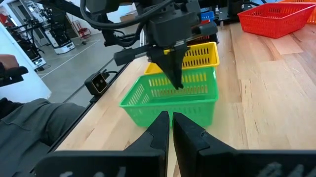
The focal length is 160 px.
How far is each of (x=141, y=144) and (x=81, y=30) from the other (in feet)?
17.60

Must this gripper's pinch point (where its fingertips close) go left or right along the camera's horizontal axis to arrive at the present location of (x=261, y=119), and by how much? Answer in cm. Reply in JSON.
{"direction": "right", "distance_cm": 14.9}

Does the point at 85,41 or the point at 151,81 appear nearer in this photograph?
the point at 151,81

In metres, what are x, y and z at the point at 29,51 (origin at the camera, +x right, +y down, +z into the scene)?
(-2.752, -0.835, 3.442)

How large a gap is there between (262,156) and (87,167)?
0.04 m

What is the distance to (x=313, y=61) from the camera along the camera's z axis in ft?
1.04

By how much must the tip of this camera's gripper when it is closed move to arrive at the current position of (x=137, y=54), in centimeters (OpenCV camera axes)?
(-4.2, -7.8, 15.7)

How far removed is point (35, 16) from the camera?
3676 mm

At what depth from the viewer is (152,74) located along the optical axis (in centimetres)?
32.4

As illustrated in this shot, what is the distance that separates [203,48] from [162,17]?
0.18 metres

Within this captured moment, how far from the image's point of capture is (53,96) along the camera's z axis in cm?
238.8

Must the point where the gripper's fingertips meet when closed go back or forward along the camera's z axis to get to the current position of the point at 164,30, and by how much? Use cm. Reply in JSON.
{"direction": "forward", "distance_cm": 10.3}

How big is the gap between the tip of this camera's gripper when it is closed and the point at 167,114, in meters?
0.01

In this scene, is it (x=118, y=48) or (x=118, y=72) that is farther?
(x=118, y=48)

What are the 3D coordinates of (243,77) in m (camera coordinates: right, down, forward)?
(0.182, -0.026, 0.332)

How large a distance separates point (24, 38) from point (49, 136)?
12.794 feet

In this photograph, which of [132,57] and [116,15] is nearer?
[132,57]

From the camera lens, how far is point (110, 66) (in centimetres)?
273.5

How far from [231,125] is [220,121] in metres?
0.02

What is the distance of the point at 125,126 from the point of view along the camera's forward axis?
1.020 feet

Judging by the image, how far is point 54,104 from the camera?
743 millimetres

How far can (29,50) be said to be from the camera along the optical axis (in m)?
3.44

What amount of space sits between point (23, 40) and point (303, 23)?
14.649ft

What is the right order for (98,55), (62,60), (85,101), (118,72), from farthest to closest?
(62,60), (98,55), (85,101), (118,72)

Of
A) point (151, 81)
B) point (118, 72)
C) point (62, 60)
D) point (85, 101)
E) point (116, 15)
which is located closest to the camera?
point (151, 81)

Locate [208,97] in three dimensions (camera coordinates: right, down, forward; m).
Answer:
(0.101, 0.014, 0.308)

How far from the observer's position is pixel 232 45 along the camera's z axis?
46.6 centimetres
